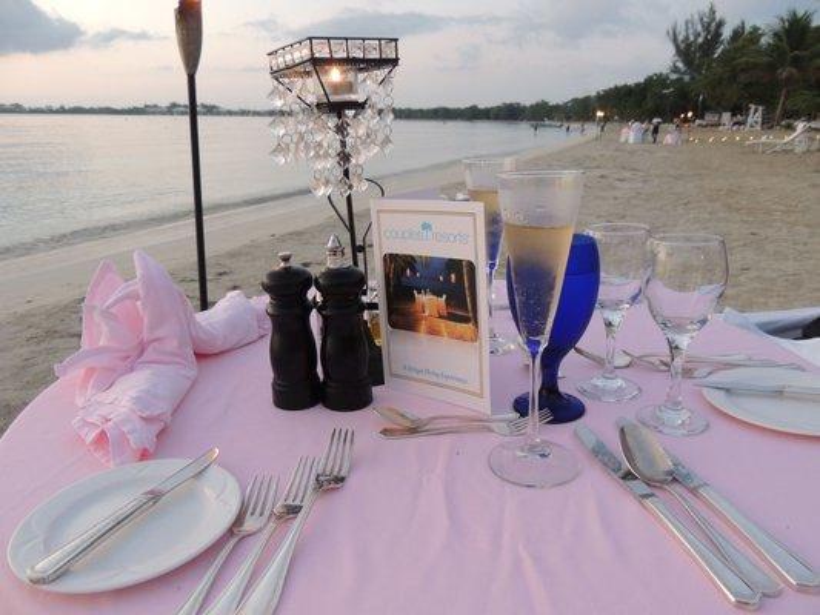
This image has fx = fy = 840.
<question>If I'm looking through this camera, how far away is the silver knife near (113, 523)?</question>
<answer>54 cm</answer>
<question>So how far away from us is the pink folded napkin in this picture?</question>
<answer>78 cm</answer>
<question>Is the blue glass goblet near (565, 328) at less than 30 cm from the camera? Answer yes or no.</question>
<answer>No</answer>
<question>Need depth of the wine glass near (536, 303) from the camera.</question>
<answer>61 cm</answer>
<question>Please tell me the depth of the second dinner plate near (134, 540) as seen from the camera.</question>
<answer>54 cm</answer>
<question>Depth to the menu card near (433, 299), please.</question>
<answer>71 cm</answer>
<question>At what distance from the camera does the surface at (526, 460) appear?</question>
<answer>62 cm</answer>
